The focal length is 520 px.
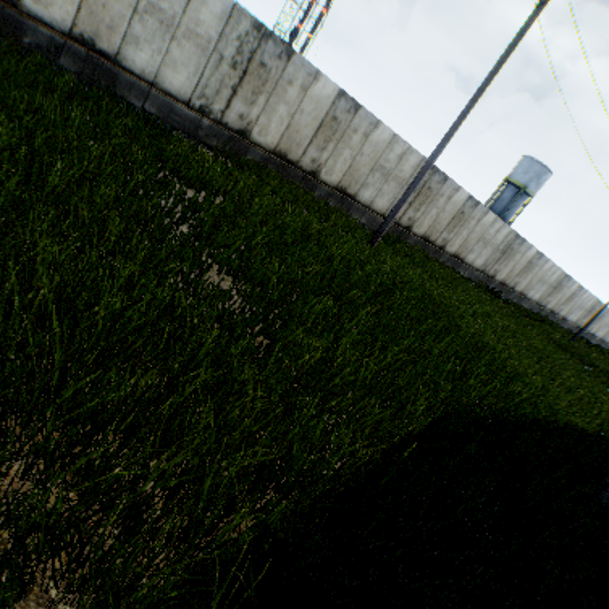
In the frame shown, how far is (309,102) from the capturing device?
60.1 ft

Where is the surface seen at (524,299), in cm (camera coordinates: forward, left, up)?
(3923, -1583, 11)

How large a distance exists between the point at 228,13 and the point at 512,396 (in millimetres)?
12444

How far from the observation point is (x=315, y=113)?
18741mm

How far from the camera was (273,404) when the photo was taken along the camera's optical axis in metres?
4.81

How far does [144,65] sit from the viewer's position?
14504 mm

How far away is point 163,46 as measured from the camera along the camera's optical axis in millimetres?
14533

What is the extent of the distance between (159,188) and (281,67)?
397 inches

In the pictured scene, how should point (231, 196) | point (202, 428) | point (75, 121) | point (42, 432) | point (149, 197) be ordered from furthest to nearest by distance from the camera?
point (231, 196)
point (75, 121)
point (149, 197)
point (202, 428)
point (42, 432)

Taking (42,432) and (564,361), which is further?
(564,361)

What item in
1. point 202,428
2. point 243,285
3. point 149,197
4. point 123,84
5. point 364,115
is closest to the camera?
point 202,428

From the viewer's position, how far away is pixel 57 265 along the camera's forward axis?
4451 millimetres

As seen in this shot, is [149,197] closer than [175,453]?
No

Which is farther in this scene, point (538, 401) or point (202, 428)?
point (538, 401)

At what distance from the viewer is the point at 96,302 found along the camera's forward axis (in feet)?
13.8

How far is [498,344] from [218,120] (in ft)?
35.3

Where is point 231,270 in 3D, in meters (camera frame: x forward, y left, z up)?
(7.87, 1.12, 0.48)

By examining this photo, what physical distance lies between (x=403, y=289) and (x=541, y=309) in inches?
1303

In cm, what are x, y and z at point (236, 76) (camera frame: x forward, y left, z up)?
(1626, 210, 668)

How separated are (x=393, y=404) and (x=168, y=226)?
3.99 m

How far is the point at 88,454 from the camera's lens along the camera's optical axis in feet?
9.14

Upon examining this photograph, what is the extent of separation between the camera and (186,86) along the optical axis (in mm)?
15513

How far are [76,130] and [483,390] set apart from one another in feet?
26.8
